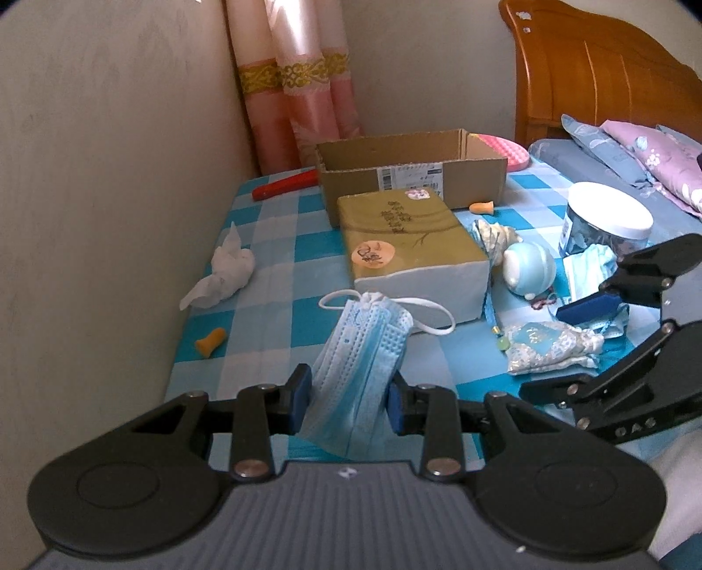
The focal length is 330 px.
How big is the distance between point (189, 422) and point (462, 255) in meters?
0.19

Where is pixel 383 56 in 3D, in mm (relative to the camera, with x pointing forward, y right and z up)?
(947, 132, 859)

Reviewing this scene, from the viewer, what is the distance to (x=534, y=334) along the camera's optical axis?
0.20 m

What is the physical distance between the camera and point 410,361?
224 millimetres

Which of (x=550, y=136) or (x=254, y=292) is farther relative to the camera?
(x=550, y=136)

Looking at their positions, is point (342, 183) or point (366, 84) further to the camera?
point (366, 84)

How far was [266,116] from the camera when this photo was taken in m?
0.60

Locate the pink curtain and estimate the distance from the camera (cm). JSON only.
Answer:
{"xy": [303, 101], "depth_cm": 52.9}

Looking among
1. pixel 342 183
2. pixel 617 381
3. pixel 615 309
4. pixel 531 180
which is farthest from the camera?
pixel 531 180

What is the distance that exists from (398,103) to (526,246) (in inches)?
42.26

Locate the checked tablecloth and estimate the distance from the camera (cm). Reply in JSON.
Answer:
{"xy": [281, 272], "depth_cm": 32.4}

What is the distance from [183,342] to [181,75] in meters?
0.33

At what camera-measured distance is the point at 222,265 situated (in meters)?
0.30

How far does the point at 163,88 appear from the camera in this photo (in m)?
0.26

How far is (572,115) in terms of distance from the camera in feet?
2.96

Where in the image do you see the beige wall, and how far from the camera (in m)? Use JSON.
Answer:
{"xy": [110, 176], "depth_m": 0.186}

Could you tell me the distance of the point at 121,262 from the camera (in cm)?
20.1

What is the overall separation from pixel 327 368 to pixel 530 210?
0.36 meters

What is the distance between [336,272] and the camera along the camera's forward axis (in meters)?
0.31

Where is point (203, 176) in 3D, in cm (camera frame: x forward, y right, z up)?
(37.9, -18.8, 15.5)

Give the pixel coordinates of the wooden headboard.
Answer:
(588, 75)
